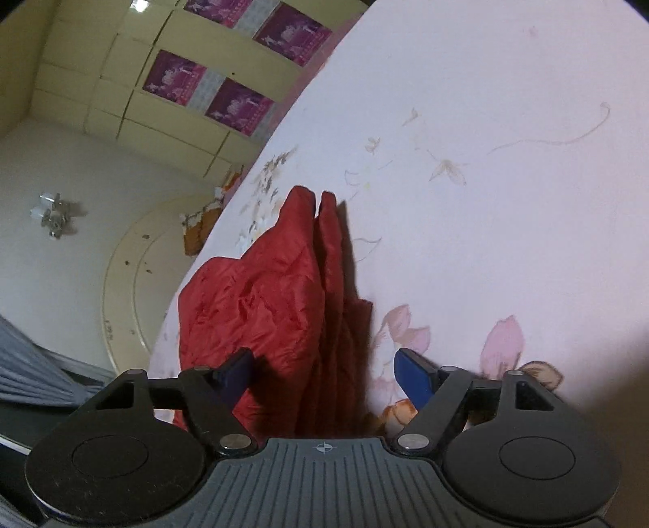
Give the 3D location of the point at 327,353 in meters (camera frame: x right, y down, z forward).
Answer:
(0.001, 0.033, 0.142)

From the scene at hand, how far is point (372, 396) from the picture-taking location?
0.15 m

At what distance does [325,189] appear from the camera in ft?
0.93

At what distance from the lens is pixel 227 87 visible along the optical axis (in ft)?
6.01

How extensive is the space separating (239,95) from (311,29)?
729 millimetres

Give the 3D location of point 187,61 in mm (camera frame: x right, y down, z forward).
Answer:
(-999, -1591, 1593)

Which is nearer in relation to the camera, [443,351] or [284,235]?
[443,351]

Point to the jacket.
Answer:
(283, 300)

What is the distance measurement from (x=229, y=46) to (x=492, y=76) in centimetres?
224.1

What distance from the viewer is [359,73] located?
31.3 centimetres

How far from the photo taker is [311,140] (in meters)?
0.36

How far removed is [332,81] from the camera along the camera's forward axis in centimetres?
38.4

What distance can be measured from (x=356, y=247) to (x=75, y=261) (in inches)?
74.50

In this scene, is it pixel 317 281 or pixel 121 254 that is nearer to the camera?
pixel 317 281

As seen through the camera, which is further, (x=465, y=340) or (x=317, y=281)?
(x=317, y=281)

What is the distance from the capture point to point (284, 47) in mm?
1663

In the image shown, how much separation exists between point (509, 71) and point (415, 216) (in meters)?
0.12

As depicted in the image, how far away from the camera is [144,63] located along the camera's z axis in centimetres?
148.9
